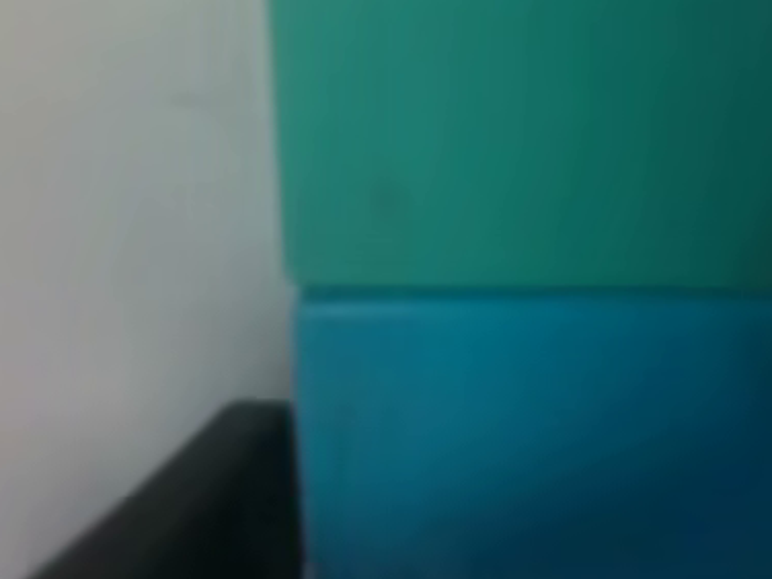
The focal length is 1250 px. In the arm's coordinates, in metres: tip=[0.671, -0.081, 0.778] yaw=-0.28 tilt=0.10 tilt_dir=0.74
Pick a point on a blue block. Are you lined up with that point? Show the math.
Blue block: at (584, 454)
Going straight down, the gripper lands at: (582, 448)
Error right in the image ~ -0.002 m
Error up in the image ~ 0.015 m
Image right, in the arm's axes = (cos(yaw), sin(yaw)) = (cos(-0.28), sin(-0.28)) = (0.961, -0.276)
Image up, in the arm's axes = (-sin(yaw), cos(yaw)) = (0.276, 0.961)
Move = error right * image right + error up * image up = -0.002 * (0.961, -0.276) + 0.015 * (0.276, 0.961) = (0.002, 0.015) m
New position = tip + move = (0.671, -0.081) + (0.002, 0.015) = (0.673, -0.066) m
Distance to move = sqrt(0.002**2 + 0.015**2) = 0.015 m
Lined up (within 0.02 m)? 0.015 < 0.02, so yes
